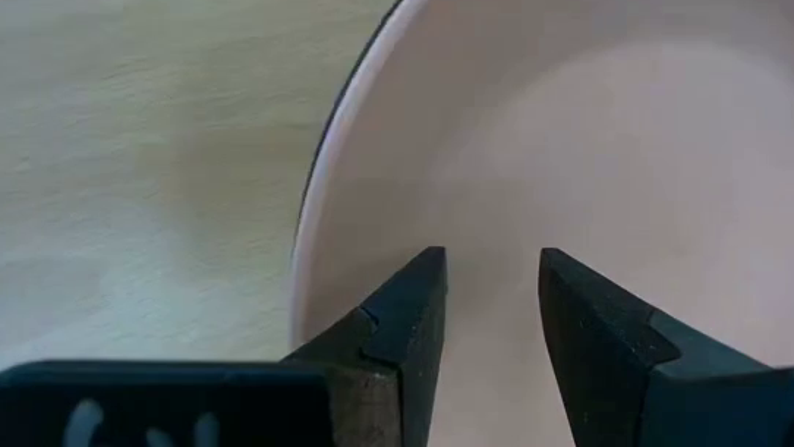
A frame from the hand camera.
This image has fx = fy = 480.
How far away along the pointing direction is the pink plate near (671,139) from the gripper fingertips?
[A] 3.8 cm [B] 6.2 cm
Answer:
A
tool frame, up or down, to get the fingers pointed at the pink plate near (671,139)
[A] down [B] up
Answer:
B
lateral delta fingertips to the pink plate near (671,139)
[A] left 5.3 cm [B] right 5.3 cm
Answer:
B
